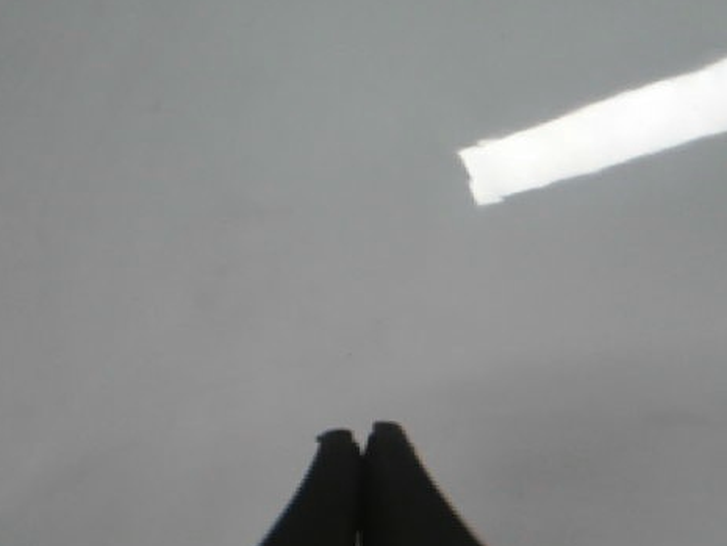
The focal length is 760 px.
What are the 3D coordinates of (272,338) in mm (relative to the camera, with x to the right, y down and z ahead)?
(-32, 23, 269)

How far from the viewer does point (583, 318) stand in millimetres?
225

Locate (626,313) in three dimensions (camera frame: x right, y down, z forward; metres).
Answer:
(0.076, 0.012, 0.220)

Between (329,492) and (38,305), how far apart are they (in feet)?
0.874

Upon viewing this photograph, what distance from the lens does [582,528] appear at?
8.39 inches

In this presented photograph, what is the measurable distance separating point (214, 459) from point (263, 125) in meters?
0.125

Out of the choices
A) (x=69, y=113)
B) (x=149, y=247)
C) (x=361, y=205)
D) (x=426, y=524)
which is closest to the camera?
(x=426, y=524)

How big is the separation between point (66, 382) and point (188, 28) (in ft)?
0.506

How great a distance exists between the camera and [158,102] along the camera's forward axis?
12.72 inches

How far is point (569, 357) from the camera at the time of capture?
224 mm

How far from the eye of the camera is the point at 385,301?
25.4 cm

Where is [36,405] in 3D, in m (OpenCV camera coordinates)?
(-0.131, 0.053, 0.310)

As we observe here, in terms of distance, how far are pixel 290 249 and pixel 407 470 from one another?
0.184 meters

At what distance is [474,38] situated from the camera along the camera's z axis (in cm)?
26.3

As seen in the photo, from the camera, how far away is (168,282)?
29.6cm

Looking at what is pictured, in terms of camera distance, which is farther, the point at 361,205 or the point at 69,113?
the point at 69,113

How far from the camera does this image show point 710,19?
229mm

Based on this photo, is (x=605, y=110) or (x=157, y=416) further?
(x=157, y=416)

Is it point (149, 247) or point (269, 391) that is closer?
point (269, 391)

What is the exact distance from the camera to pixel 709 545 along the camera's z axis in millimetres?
199

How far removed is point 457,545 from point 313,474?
0.023 m

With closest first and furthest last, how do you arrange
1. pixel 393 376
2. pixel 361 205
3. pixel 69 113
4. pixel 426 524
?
pixel 426 524 < pixel 393 376 < pixel 361 205 < pixel 69 113

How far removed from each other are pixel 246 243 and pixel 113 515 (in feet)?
0.363
